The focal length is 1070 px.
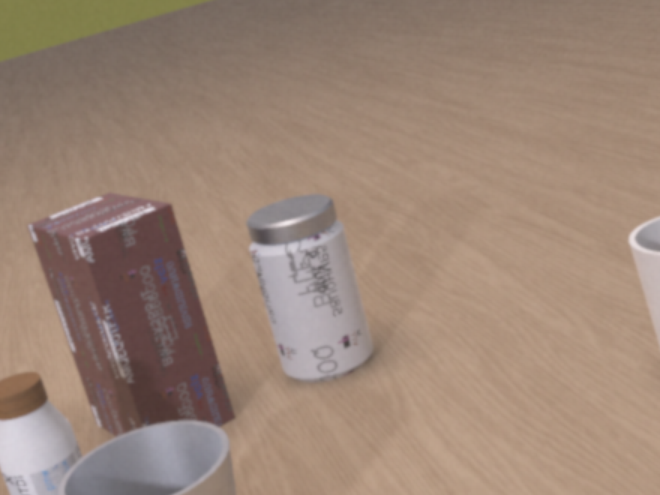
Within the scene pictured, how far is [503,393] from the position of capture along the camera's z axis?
0.646m

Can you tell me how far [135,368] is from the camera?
650mm

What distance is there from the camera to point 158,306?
0.654 m

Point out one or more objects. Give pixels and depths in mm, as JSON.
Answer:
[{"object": "bottle", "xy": [38, 468], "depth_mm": 545}, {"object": "box", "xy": [132, 314], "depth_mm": 645}]

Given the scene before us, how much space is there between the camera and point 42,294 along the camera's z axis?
1078 mm

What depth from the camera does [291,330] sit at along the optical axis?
70.7 centimetres

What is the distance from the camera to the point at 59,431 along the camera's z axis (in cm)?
55.3

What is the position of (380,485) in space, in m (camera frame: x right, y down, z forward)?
(0.027, 0.129, 0.578)

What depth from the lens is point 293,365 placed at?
719 mm

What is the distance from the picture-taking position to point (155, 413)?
661 mm
